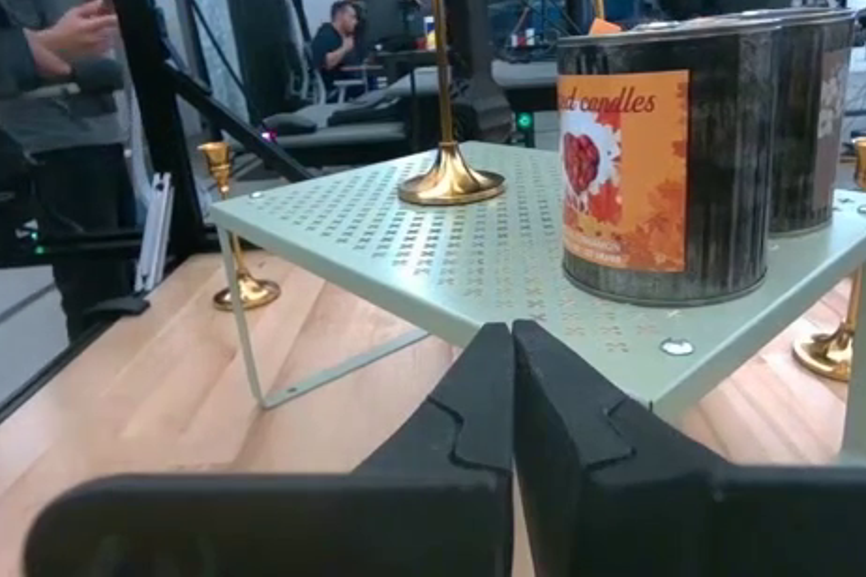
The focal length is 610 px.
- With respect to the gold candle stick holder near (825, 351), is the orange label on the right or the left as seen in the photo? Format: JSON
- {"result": "left"}
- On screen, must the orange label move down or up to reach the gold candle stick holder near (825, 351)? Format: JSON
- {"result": "down"}
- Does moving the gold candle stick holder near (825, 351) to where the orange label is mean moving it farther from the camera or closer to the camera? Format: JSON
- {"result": "closer"}
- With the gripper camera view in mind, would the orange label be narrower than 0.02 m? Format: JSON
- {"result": false}
